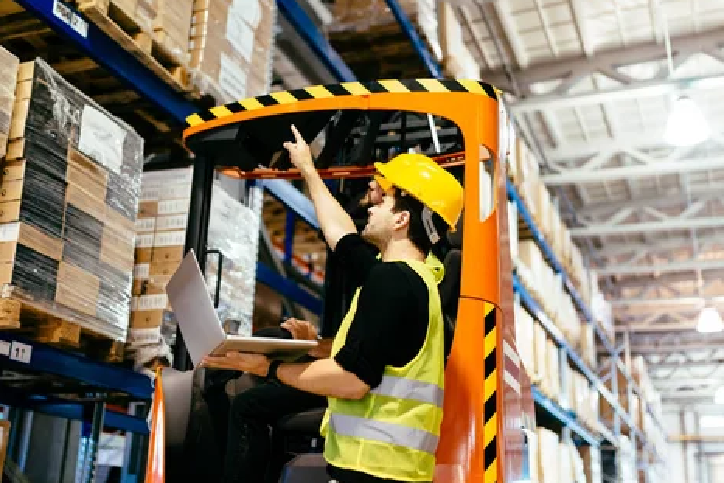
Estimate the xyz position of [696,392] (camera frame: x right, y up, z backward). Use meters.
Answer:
(11.17, -5.03, -27.52)

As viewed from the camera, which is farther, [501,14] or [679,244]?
[679,244]

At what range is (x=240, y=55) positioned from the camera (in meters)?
4.83

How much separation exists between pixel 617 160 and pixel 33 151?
38.5 ft

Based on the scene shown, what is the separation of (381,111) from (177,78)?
5.39 ft

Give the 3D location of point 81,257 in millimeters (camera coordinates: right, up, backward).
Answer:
(-1217, -67, -3585)

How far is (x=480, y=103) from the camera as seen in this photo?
2.89 m

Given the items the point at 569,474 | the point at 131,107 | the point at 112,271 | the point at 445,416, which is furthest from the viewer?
the point at 569,474

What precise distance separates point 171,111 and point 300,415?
87.5 inches

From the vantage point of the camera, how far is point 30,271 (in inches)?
128

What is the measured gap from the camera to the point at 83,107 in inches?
145

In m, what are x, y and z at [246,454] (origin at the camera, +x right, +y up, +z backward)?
(-0.39, -0.71, -2.75)

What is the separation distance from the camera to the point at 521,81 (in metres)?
11.1

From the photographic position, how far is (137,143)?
4090mm

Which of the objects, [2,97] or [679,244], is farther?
[679,244]

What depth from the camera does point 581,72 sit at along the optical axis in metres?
10.8

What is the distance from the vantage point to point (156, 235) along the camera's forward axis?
176 inches

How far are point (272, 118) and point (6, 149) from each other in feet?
3.59

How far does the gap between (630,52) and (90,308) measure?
349 inches

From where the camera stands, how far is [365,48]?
23.7 ft

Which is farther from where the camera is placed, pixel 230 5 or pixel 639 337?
pixel 639 337

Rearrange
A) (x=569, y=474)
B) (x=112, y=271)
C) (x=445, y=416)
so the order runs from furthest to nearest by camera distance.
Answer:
1. (x=569, y=474)
2. (x=112, y=271)
3. (x=445, y=416)

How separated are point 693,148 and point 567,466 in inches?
235
